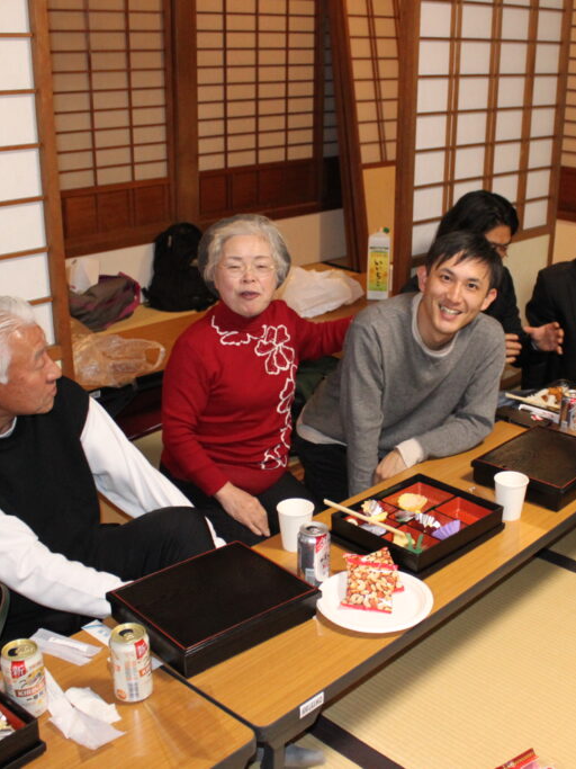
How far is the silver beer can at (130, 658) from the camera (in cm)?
167.9
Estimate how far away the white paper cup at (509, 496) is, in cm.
244.7
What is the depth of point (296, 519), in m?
2.23
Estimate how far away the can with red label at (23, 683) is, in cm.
163.8
